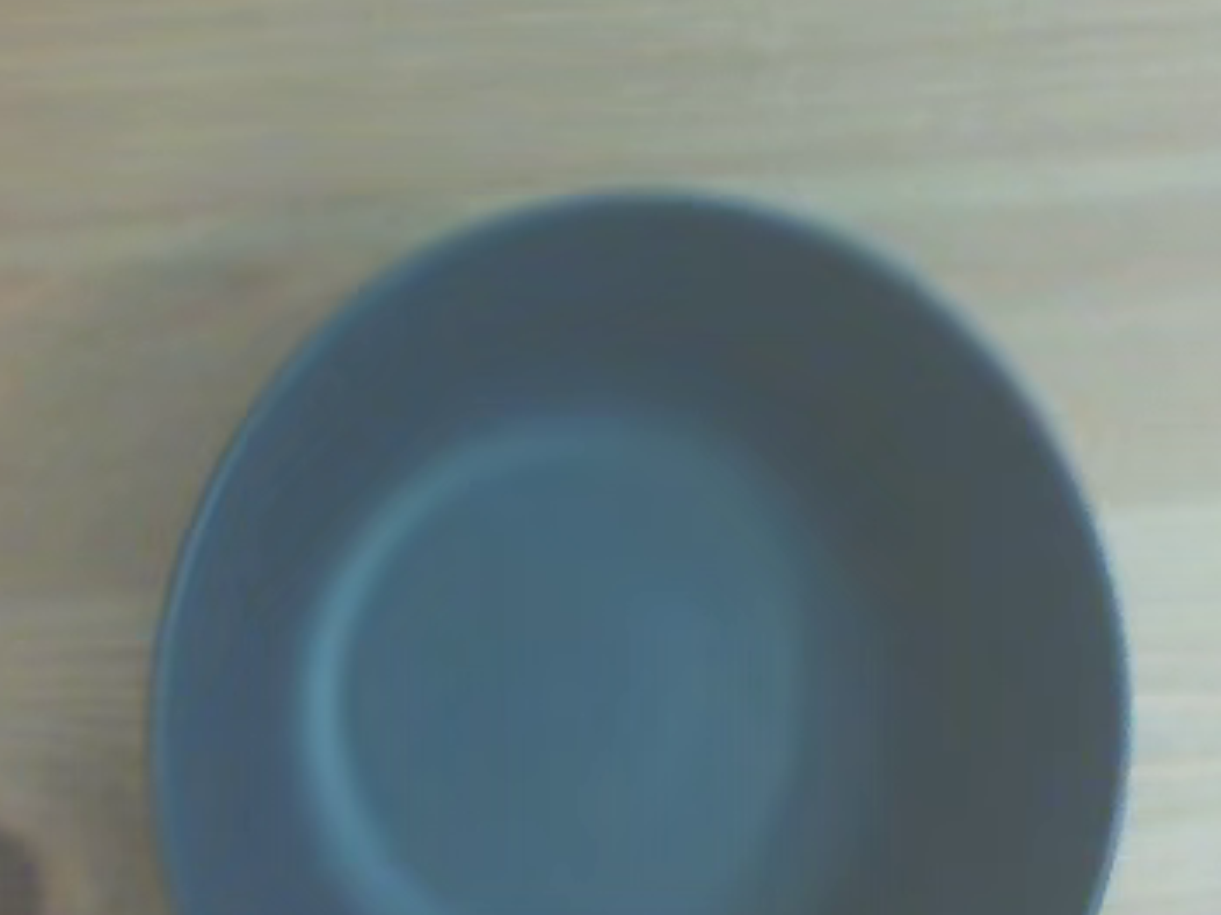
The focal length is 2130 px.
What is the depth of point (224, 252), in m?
0.31
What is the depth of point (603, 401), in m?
0.31
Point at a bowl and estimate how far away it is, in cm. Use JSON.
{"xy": [645, 659], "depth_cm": 31.0}
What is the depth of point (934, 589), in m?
0.30
